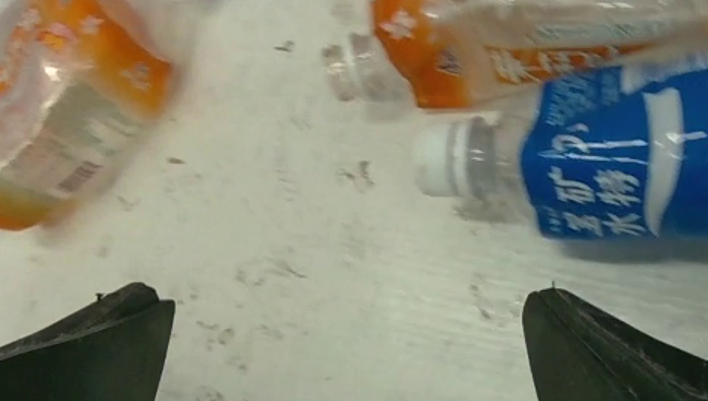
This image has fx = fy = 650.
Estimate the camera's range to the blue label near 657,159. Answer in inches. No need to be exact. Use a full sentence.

The z-distance from the camera to the blue label near 657,159 is 8 inches.

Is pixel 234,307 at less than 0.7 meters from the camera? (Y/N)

Y.

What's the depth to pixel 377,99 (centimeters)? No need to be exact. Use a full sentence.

The estimated depth of pixel 377,99 from the camera is 33 centimeters.

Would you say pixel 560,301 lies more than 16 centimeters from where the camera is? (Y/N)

N.

